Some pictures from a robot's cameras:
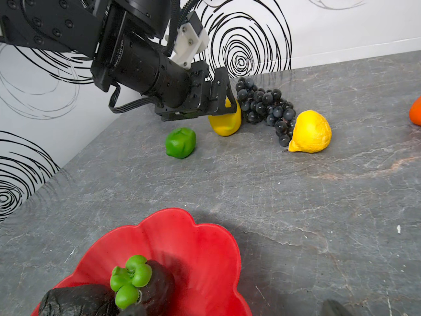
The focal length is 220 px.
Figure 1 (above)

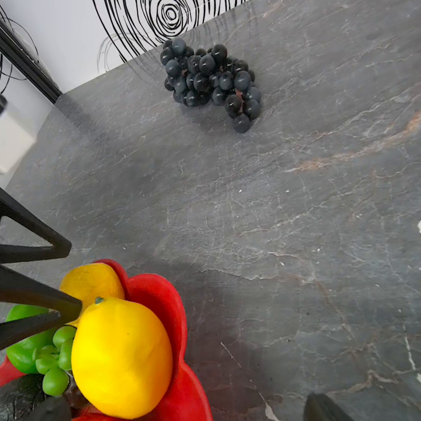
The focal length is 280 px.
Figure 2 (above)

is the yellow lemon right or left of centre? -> Left.
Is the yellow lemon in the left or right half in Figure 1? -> Right.
